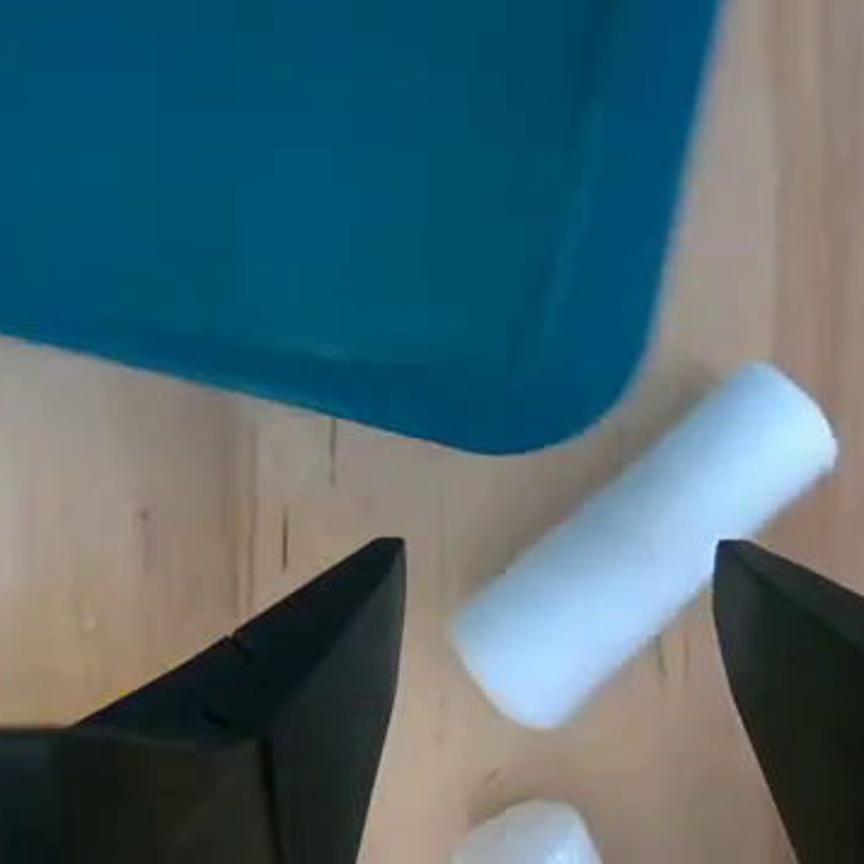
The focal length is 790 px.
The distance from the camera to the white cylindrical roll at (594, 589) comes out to 14.0 cm.
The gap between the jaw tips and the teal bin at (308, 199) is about 9.5 cm.
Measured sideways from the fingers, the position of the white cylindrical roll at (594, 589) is 0.6 cm right.
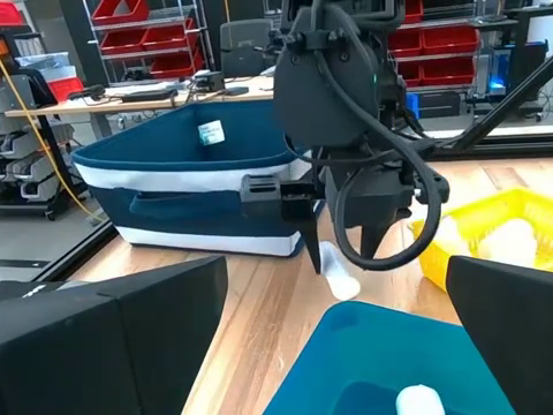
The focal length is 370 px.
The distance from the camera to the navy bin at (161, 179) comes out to 38.1 cm.
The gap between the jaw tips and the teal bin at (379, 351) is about 16.7 cm.
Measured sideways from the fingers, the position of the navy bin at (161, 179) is 16.0 cm left.
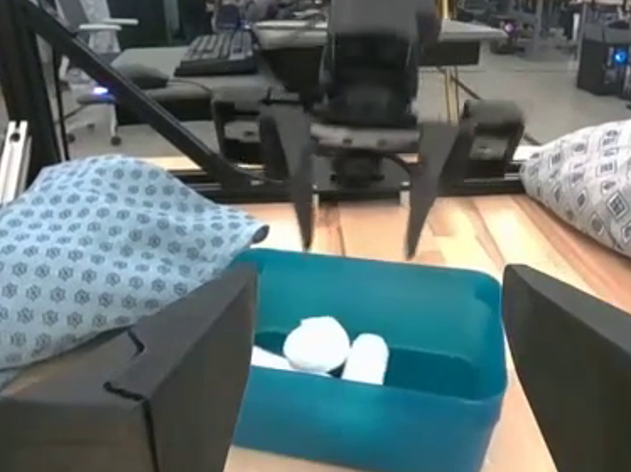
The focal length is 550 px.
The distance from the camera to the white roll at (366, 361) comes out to 34.1 cm.
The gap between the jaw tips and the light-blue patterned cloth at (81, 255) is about 32.4 cm.
